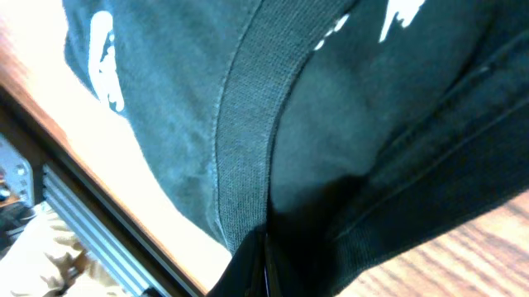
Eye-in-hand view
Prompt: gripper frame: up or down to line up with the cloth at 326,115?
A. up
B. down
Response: A

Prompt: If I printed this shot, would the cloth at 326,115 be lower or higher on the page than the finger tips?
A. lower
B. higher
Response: B

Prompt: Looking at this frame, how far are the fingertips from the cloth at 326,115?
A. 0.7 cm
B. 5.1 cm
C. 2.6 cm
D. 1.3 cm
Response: B

